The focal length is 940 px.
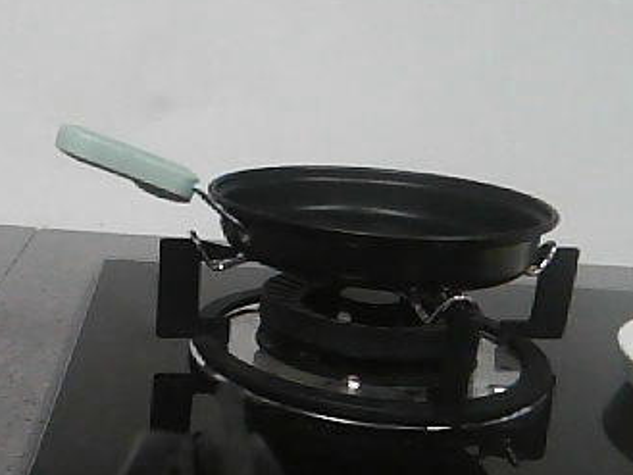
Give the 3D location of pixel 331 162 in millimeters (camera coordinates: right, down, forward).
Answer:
(11, -58, 740)

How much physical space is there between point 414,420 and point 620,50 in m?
0.44

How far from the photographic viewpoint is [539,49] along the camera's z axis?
73.8cm

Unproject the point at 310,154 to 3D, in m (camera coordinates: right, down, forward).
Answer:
(-0.005, -0.064, 0.736)

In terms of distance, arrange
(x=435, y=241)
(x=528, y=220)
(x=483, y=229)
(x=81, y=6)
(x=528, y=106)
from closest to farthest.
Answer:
1. (x=435, y=241)
2. (x=528, y=220)
3. (x=483, y=229)
4. (x=81, y=6)
5. (x=528, y=106)

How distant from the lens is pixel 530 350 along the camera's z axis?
49.9 centimetres

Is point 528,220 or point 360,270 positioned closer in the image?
point 360,270

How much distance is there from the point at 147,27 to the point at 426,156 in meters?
0.23

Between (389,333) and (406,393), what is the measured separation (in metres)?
0.03

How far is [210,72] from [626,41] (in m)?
0.31

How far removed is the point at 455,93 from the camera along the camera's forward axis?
2.421 feet

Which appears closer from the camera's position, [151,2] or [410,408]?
[410,408]

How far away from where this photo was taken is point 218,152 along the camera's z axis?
28.61 inches

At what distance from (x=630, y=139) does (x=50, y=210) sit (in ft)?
1.47

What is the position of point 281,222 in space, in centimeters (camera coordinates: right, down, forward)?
(-1.5, -0.7, 40.5)

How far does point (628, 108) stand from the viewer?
2.485ft

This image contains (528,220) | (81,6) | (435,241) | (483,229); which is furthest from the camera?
(81,6)

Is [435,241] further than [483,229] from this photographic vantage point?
No

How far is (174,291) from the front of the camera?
0.45 metres

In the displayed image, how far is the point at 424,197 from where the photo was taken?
536mm

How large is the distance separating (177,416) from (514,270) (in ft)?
0.53

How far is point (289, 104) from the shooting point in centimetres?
72.5

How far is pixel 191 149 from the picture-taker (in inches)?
28.49
